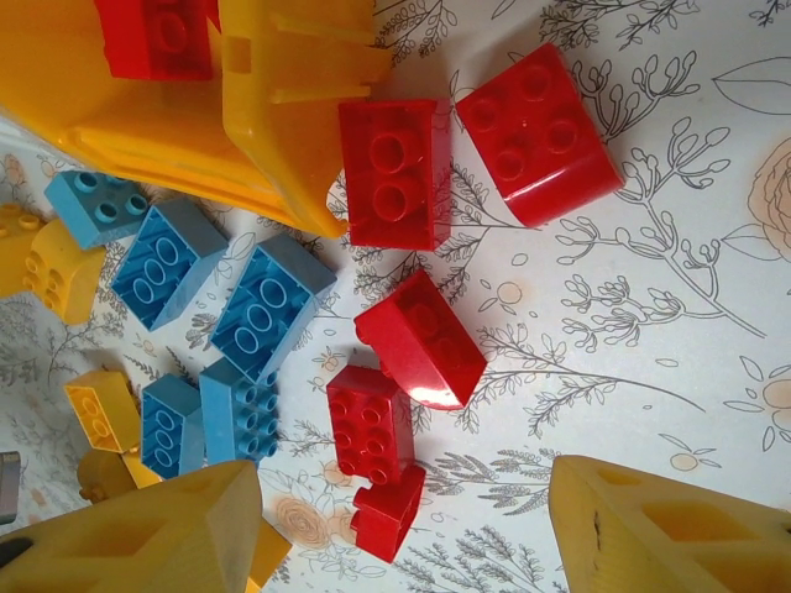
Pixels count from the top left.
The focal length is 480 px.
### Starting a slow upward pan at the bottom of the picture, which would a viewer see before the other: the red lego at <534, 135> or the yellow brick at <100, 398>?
The yellow brick

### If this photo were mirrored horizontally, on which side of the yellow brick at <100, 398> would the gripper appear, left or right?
Left

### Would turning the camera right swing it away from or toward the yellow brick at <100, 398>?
Away from

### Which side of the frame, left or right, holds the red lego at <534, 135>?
Right

